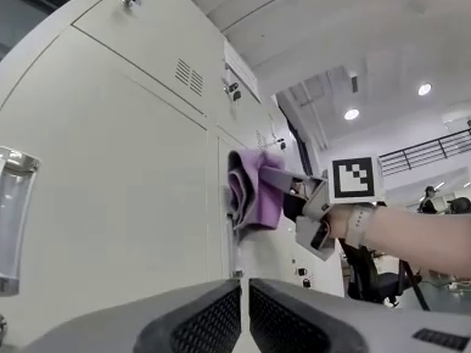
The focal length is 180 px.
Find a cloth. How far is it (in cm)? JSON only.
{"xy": [256, 201], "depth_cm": 28.8}
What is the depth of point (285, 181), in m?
0.29
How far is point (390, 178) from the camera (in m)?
5.16
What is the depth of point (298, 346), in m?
0.06
